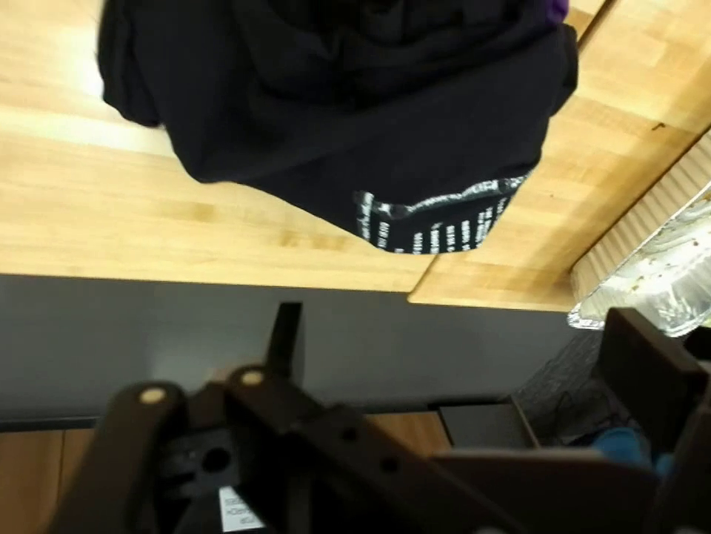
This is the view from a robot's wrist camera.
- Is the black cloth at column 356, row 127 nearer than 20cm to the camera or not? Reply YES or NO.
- NO
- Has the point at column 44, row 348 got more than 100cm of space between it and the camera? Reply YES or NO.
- YES
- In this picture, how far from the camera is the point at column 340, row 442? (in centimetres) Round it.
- Roughly 9cm.
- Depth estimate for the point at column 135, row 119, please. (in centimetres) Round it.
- Roughly 45cm from the viewpoint.
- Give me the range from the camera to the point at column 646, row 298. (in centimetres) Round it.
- Its depth is about 100cm.
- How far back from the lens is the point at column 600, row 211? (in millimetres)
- It's roughly 786mm from the lens.
